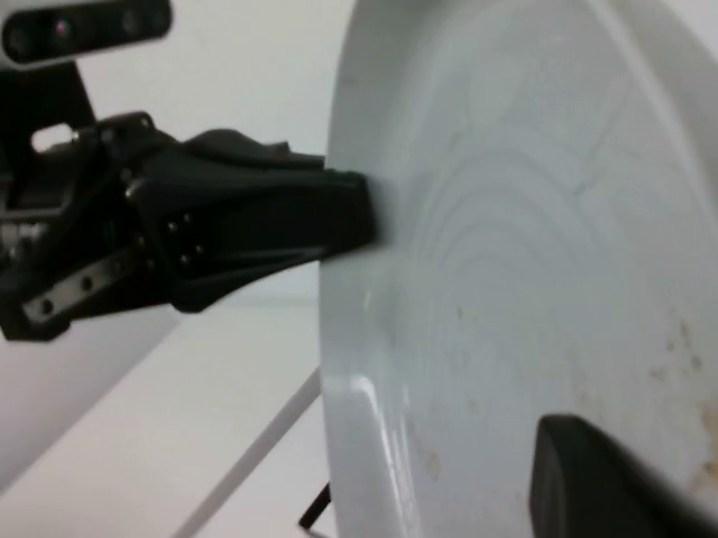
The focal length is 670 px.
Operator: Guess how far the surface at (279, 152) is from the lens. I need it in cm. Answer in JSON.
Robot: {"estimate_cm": 23.2}
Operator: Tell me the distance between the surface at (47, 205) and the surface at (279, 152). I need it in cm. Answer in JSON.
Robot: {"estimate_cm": 7.5}
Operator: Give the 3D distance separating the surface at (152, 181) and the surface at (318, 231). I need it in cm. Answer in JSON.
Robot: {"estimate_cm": 5.5}
